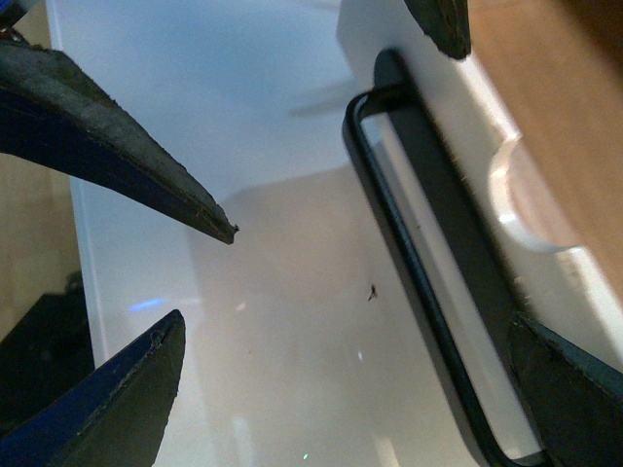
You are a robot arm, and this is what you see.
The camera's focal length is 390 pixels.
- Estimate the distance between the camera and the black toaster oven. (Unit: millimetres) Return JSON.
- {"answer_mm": null}
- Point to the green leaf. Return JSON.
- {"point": null}
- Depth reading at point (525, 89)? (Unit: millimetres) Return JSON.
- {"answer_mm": 234}
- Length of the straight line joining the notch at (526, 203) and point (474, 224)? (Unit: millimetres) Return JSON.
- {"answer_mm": 79}
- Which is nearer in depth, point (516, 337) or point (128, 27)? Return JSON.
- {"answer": "point (516, 337)"}
